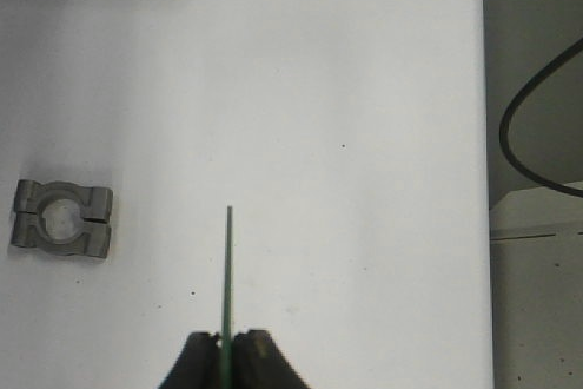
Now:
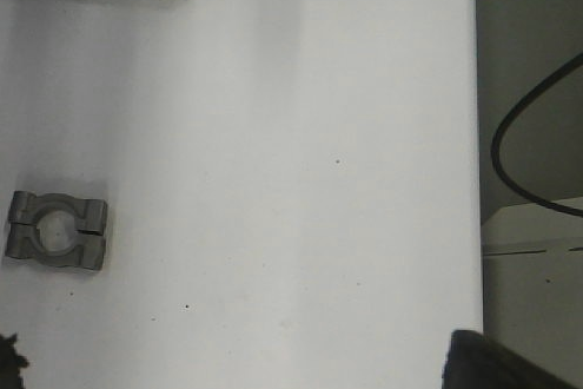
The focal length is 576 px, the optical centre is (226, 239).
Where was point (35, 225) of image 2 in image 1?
[41, 214]
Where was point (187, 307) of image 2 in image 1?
[193, 293]
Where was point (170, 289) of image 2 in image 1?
[175, 276]
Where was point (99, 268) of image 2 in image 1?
[104, 256]
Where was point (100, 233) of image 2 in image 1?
[105, 221]
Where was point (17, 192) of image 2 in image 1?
[21, 181]
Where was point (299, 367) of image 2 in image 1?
[306, 352]
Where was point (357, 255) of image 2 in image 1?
[363, 240]
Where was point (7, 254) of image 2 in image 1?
[13, 242]
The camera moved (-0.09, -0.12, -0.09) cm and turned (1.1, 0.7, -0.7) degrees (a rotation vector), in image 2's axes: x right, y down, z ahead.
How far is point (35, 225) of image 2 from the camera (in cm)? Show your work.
Match in image 1: (41, 214)
Lens distortion: small
Without the rotation = (41, 214) rotated by (-1.1, -0.7, 0.7) degrees = (34, 223)
Parallax in y = 223 - 225 = -2 px, too small to triangulate
Estimated depth ~ 32.3 cm
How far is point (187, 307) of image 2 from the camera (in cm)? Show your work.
Match in image 1: (193, 293)
Lens distortion: small
Without the rotation = (193, 293) rotated by (-1.1, -0.7, 0.7) degrees = (185, 304)
Parallax in y = 304 - 307 = -3 px, too small to triangulate
Estimated depth ~ 32.3 cm
